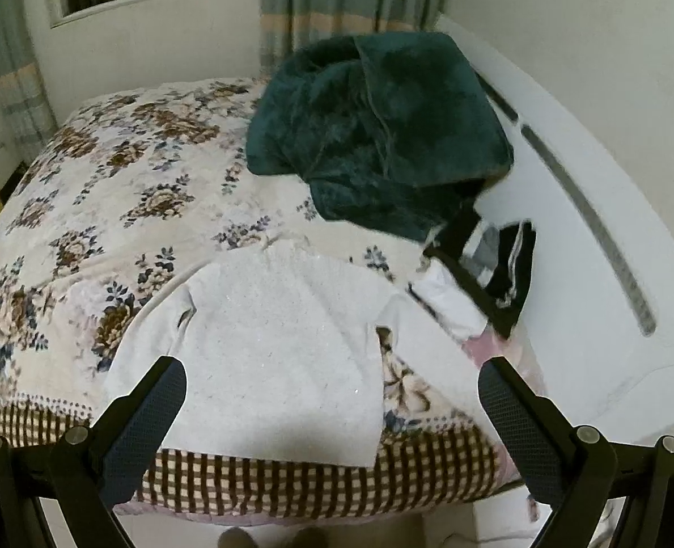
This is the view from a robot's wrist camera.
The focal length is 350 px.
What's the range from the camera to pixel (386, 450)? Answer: roughly 62.4 centimeters
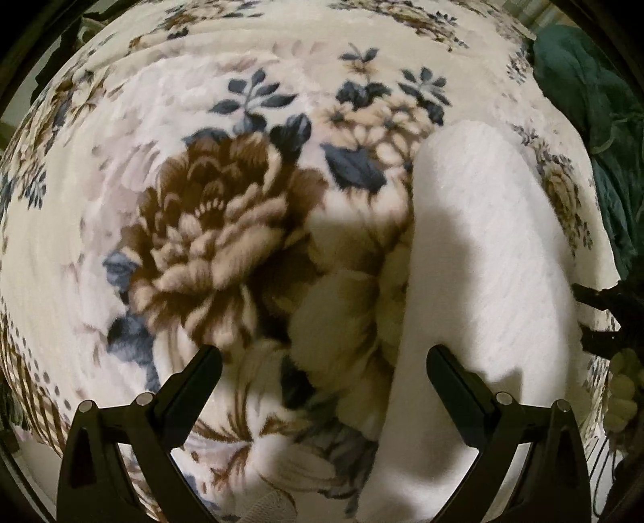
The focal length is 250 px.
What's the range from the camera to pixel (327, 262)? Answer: roughly 14.9 centimeters
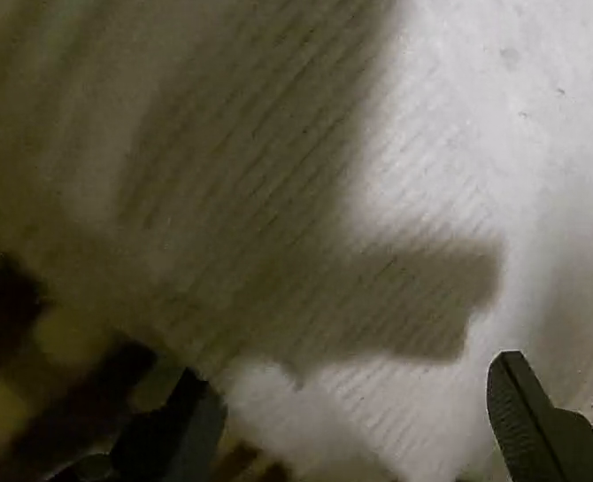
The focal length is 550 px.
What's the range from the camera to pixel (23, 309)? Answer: roughly 8.6 centimeters
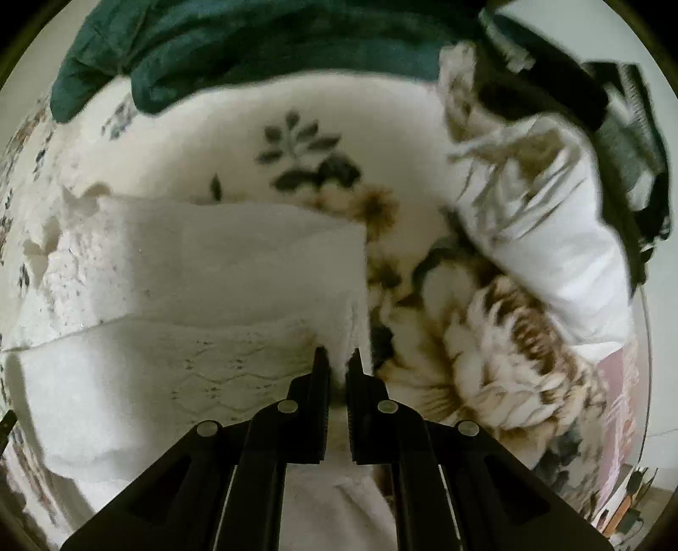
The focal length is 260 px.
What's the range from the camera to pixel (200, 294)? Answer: roughly 12.8 centimeters
